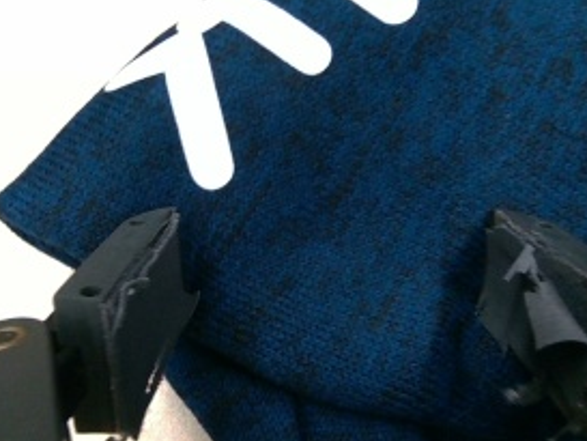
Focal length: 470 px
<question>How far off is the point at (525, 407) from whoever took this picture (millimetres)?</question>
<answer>91 millimeters</answer>
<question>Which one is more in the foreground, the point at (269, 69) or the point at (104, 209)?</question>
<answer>the point at (104, 209)</answer>
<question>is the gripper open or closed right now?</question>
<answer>it's open</answer>
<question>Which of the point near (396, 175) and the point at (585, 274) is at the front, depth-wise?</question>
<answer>the point at (585, 274)</answer>
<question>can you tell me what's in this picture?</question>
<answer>a dark blue knit-looking fabric with white rounded strokes on it lies on a pale surface, with two worn dark gripper fingers at the sides.</answer>
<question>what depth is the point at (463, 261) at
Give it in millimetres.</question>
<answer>101 millimeters</answer>
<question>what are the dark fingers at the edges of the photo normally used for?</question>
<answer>they're used for grabbing and holding things.</answer>
